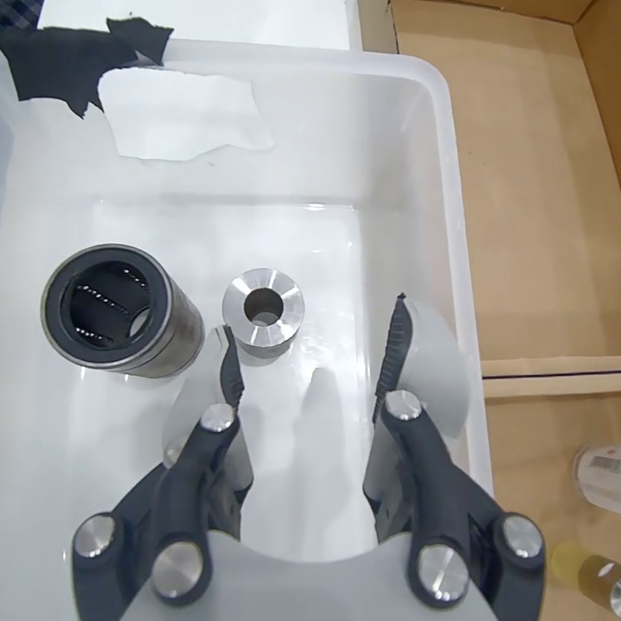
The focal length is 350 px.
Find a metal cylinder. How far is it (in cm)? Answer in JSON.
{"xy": [113, 308], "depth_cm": 17.3}
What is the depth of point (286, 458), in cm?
20.4
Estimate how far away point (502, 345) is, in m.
0.228
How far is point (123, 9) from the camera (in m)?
0.247
